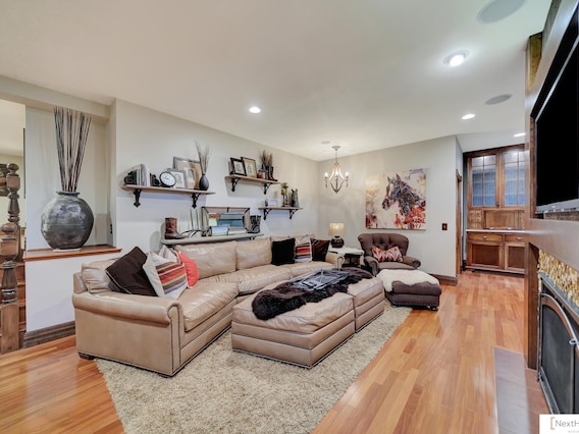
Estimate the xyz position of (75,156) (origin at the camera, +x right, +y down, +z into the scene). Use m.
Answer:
(-2.44, -0.69, 2.92)

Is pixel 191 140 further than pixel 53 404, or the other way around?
pixel 191 140

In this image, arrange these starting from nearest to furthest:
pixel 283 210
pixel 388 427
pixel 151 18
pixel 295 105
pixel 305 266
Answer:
pixel 388 427, pixel 151 18, pixel 295 105, pixel 305 266, pixel 283 210

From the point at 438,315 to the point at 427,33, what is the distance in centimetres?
296

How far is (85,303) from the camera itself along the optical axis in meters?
2.12

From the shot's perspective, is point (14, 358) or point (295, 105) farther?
point (295, 105)

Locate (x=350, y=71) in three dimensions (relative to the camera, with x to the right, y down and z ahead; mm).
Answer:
(574, -1379, 2440)

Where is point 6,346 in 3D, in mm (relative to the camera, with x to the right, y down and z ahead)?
(-2581, 1185, 2330)

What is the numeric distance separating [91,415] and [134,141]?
9.06ft

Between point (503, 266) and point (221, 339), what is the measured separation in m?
5.76

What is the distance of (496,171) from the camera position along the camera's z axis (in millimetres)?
5427

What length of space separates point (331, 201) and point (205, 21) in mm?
4665

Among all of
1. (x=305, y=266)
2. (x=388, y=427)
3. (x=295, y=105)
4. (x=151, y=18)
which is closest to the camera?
(x=388, y=427)

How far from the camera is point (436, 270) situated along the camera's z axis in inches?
184

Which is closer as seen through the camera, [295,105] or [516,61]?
[516,61]

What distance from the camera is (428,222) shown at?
4739 millimetres

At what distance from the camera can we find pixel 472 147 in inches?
210

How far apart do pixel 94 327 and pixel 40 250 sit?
1439mm

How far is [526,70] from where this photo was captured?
2118 millimetres

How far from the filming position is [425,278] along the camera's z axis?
340 cm

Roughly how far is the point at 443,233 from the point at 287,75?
12.6 feet

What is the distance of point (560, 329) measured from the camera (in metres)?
1.41

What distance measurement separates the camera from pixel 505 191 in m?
5.38
